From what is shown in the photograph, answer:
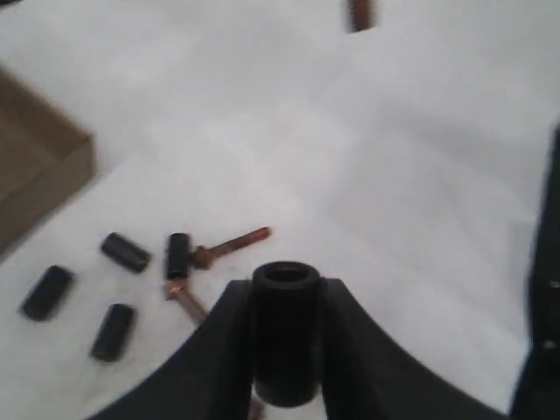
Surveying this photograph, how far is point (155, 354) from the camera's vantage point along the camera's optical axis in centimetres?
32.8

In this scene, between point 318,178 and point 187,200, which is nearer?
point 187,200

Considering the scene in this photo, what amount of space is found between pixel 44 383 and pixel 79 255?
103 mm

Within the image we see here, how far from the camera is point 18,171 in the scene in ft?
1.305

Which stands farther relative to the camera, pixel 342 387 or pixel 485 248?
pixel 485 248

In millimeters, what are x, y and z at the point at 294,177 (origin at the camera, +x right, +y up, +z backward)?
(16, 17, -509)

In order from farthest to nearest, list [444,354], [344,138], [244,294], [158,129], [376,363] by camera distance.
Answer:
[344,138], [158,129], [444,354], [244,294], [376,363]

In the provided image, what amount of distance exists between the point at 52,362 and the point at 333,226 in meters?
0.288

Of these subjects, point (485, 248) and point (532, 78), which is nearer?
point (485, 248)

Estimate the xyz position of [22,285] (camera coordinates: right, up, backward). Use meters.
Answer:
(-0.197, -0.072, -0.333)

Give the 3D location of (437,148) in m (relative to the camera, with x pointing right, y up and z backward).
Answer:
(0.217, 0.059, -0.600)

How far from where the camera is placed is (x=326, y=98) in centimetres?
64.4

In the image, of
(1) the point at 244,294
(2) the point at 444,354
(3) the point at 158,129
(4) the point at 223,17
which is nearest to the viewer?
(1) the point at 244,294

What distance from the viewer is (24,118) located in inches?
16.64

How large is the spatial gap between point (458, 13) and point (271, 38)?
0.278 m

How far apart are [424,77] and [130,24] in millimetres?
432

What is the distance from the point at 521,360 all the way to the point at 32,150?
51.7 cm

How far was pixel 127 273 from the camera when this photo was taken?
365 mm

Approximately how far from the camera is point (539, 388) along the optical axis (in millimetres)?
384

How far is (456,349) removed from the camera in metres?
0.414

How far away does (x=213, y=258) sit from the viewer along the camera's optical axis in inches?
15.54

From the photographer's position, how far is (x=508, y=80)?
0.623 meters

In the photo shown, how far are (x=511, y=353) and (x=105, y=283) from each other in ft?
1.274
